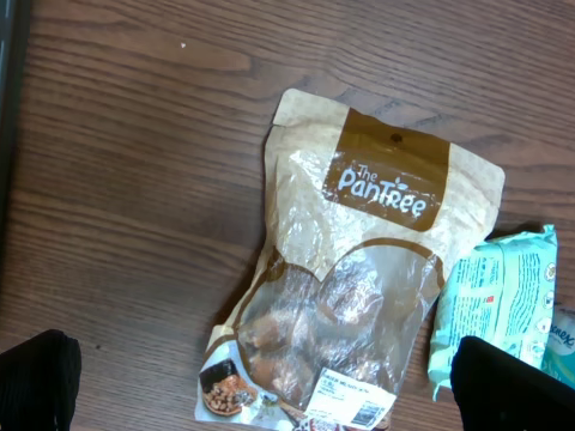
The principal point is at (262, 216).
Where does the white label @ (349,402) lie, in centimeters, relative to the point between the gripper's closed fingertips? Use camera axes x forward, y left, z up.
(15.3, -5.7, -8.6)
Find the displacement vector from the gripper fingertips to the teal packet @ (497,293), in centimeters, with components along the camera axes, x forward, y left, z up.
(15.9, -15.7, -1.7)
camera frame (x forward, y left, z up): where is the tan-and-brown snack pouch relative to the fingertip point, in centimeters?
(13.7, -7.4, 4.5)
